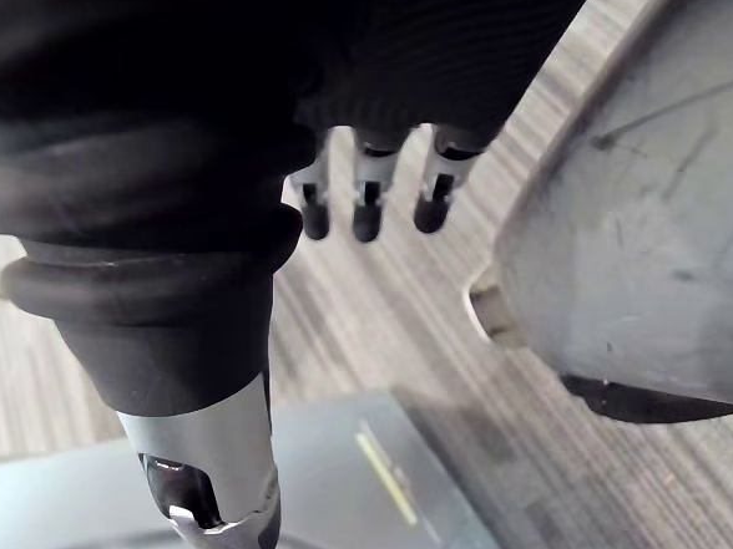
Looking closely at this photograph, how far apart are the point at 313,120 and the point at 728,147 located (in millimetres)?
78

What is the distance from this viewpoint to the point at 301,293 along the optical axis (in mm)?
657

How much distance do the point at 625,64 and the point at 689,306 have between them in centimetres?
5.5

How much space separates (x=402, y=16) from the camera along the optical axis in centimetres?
6.2

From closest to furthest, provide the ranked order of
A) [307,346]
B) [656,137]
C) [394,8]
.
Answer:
[394,8] < [656,137] < [307,346]

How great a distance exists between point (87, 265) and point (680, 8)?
0.114m

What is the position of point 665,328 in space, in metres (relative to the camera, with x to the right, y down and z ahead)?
(0.067, 0.012, 0.086)

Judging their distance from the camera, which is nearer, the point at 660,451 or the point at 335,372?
the point at 660,451

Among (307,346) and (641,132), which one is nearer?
(641,132)

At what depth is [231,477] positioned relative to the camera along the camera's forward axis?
0.074 meters

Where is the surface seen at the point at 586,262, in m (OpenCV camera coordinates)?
(0.057, -0.003, 0.099)

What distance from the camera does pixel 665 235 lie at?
0.081 meters

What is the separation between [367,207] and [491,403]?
373mm

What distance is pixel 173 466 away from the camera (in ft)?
0.224

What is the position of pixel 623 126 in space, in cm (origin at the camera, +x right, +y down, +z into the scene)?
(5.7, -3.3, 8.6)

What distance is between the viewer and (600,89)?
94 mm

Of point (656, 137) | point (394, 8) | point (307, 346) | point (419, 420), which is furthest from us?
point (307, 346)

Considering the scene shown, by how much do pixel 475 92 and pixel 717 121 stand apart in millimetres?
45

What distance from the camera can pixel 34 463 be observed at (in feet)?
0.659

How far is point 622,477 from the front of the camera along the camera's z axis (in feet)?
1.275

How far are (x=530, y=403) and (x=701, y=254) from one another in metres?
0.418

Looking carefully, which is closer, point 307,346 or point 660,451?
point 660,451

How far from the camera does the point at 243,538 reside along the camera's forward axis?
0.257 ft
